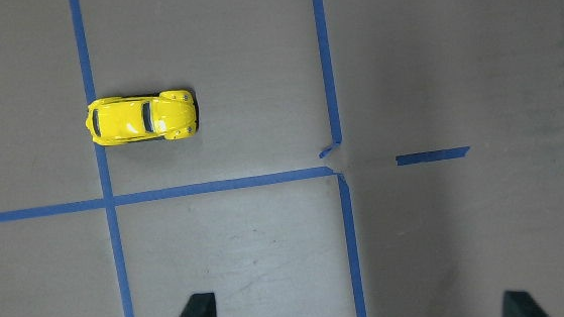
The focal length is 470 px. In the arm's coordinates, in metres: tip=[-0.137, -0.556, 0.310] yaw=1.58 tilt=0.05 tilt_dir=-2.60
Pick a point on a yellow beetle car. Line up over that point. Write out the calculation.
Yellow beetle car: pixel (117, 121)
Where the gripper would land: (345, 164)
Offset right in the picture: about -0.220 m
Offset up in the picture: about 0.047 m
Picture right, in the arm's axes = (cos(yaw), sin(yaw)) = (cos(1.58), sin(1.58)) = (-0.009, 1.000)
Picture up, in the arm's axes = (-sin(yaw), cos(yaw)) = (-1.000, -0.009)
Move = offset right * picture right + offset up * picture up = -0.220 * (-0.009, 1.000) + 0.047 * (-1.000, -0.009) = (-0.045, -0.220) m
Target = tip + move = (-0.137, -0.556) + (-0.045, -0.220) = (-0.182, -0.776) m
Distance to move = sqrt((-0.045)^2 + (-0.220)^2) = 0.225 m
Lined up to begin with (within 0.02 m)? 0.225 >= 0.02, so no
